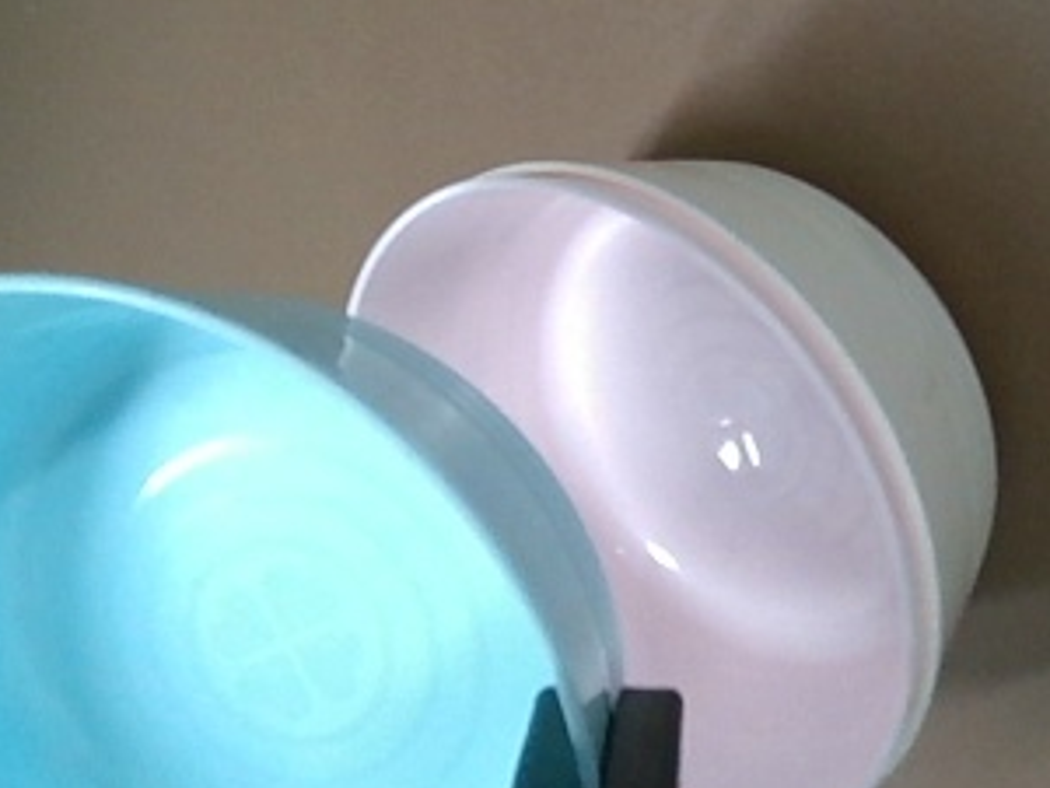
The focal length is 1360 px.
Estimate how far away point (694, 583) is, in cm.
26.8
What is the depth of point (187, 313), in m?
0.14
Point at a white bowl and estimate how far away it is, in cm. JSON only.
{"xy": [925, 397], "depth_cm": 19.9}
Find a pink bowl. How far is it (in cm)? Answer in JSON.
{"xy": [768, 485], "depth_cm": 25.4}
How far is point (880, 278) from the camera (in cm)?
21.1
